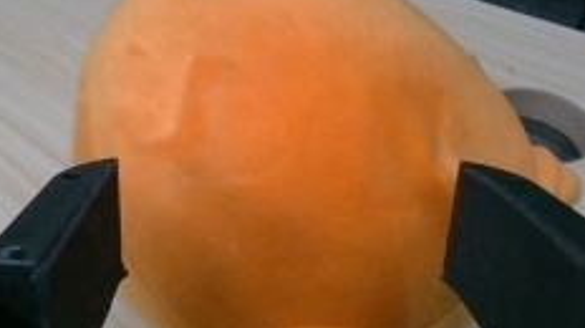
width across the orange plush toy (inches) = 5
